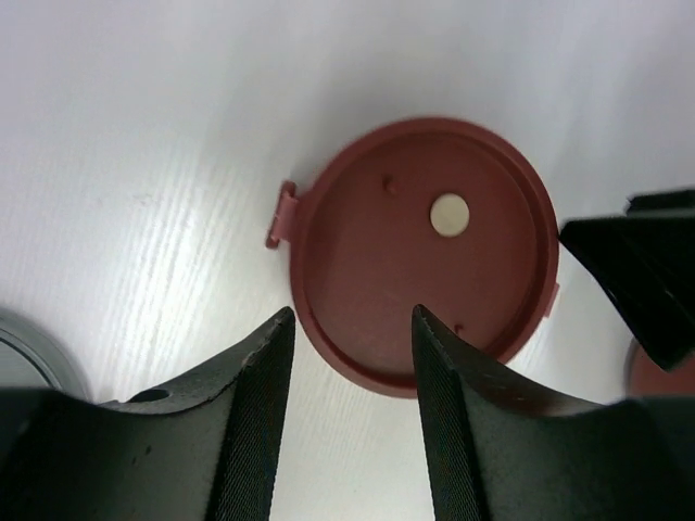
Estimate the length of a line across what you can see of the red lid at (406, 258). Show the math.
True size ≈ 14.3 cm
Edge pixels: (296, 304), (549, 201)
Size in the image = √((549 - 296)² + (304 - 201)²) = 273 px
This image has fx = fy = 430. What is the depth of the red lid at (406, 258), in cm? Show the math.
Depth = focal length × true size / size in the image = 430 × 14.3 / 273 = 22.5 cm
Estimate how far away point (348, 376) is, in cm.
21.5
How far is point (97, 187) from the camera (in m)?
0.24
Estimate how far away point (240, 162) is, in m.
0.25
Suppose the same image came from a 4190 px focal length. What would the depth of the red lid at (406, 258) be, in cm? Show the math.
Depth = focal length × true size / size in the image = 4190 × 14.3 / 273 = 219.5 cm
